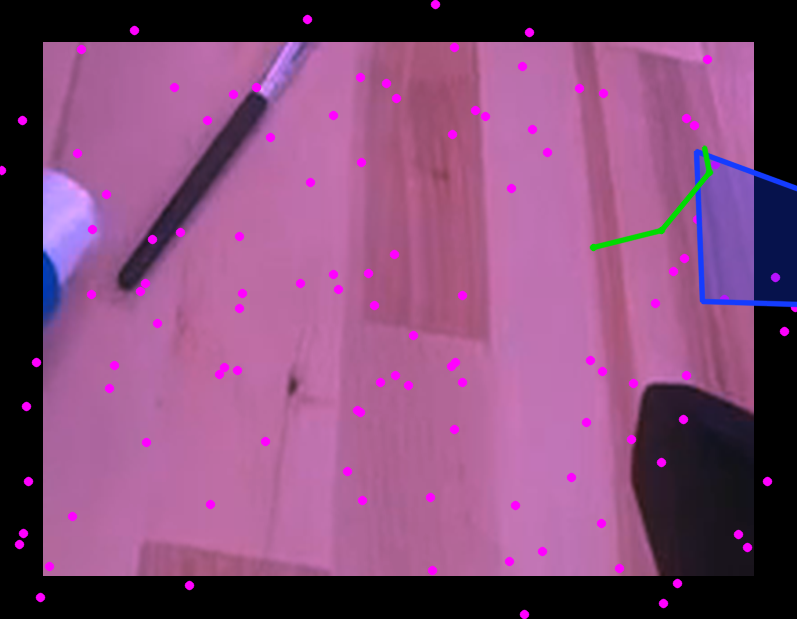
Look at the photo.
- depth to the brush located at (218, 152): 34.5 cm
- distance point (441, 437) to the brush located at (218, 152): 10.6 cm
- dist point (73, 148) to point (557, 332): 15.2 cm
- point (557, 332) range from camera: 35.0 cm
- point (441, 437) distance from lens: 31.9 cm
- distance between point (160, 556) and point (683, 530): 19.5 cm
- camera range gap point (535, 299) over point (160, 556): 7.6 cm
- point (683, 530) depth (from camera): 10.4 cm
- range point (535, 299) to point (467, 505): 7.3 cm
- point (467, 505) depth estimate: 31.0 cm
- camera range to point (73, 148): 33.6 cm
